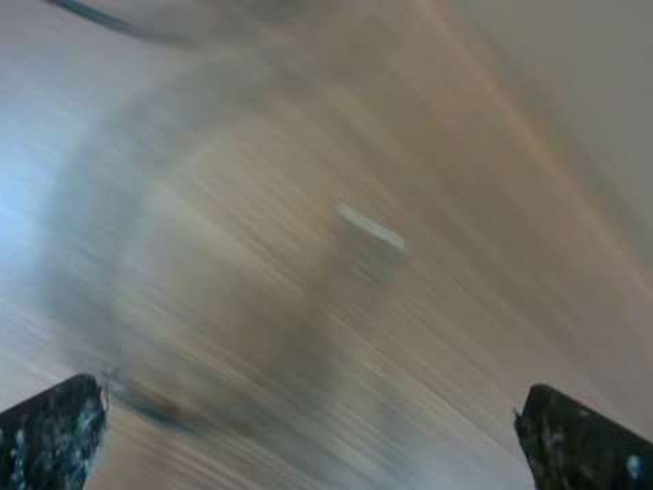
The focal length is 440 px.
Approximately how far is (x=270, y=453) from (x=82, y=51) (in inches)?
7.56

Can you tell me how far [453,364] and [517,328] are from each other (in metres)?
0.049

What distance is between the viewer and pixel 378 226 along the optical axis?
22.9 centimetres

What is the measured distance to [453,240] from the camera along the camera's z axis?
24.6cm

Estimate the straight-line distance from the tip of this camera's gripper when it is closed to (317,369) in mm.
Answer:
116

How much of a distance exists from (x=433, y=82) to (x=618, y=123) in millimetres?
114

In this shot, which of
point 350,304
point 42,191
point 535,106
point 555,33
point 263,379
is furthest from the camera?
point 535,106

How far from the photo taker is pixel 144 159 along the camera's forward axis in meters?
0.188

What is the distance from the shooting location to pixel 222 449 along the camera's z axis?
189mm

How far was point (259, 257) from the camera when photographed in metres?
0.203

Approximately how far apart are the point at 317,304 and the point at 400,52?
5.75 inches

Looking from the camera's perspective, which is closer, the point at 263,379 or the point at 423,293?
the point at 263,379

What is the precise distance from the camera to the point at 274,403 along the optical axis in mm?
199

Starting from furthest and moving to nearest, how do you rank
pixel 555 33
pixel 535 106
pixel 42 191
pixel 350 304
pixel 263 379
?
pixel 535 106 > pixel 555 33 > pixel 350 304 > pixel 263 379 > pixel 42 191

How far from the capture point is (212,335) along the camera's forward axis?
0.629 ft

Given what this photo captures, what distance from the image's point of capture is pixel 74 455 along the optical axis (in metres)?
0.084

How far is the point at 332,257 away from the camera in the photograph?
0.217 meters

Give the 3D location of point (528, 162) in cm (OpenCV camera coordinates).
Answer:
(12.5, -5.1, 27.4)

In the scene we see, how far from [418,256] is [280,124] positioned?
9.8 cm

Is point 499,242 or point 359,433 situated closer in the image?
point 359,433

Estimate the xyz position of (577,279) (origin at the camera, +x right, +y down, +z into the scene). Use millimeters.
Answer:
(159, 22, 280)

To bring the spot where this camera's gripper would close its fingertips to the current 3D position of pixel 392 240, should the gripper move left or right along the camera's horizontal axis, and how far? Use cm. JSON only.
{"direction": "right", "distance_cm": 3.7}

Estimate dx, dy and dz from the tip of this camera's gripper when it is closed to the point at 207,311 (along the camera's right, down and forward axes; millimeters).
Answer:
(-49, -5, 97)

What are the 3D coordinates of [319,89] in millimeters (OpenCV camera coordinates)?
(-4, -79, 223)

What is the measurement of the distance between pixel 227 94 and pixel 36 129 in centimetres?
8.1

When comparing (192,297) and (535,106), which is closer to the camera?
(192,297)

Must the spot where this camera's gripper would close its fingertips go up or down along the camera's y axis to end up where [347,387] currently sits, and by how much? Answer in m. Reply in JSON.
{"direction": "down", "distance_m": 0.035}
